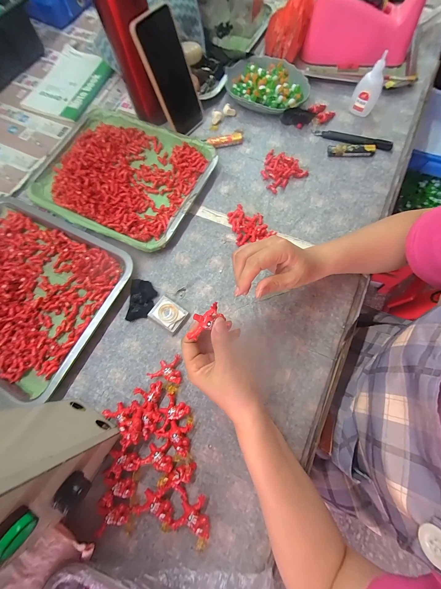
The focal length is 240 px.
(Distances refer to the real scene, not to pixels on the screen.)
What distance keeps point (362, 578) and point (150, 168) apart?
24.34 inches

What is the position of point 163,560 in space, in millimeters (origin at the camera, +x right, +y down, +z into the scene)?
(-66, 305, 272)

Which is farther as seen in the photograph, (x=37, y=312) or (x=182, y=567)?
(x=37, y=312)

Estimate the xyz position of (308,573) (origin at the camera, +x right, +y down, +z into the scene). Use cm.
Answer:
(8.4, 26.7, 22.7)

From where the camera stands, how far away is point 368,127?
0.452 m

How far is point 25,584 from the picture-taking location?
0.875 ft

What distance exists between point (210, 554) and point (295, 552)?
0.107m

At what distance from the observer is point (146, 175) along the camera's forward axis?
0.443 metres

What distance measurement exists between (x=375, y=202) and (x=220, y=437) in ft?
1.446

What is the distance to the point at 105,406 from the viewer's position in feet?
1.086

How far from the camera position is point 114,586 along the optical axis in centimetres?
25.3

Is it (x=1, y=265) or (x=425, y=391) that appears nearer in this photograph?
(x=425, y=391)

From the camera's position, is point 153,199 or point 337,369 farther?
point 153,199

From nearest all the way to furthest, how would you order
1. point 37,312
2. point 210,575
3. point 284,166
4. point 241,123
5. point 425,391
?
1. point 425,391
2. point 210,575
3. point 37,312
4. point 284,166
5. point 241,123

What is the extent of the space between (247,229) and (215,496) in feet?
1.235

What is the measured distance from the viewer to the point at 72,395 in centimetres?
34.0

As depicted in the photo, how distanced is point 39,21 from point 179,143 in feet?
1.813

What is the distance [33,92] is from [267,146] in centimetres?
52.8

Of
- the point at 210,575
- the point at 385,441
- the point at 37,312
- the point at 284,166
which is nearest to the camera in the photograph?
the point at 385,441

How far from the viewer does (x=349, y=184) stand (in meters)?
0.419

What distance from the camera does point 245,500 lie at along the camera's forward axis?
29.1cm

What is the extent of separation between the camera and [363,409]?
1.013ft

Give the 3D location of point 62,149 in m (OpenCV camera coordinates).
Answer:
(-0.308, -0.282, 0.462)
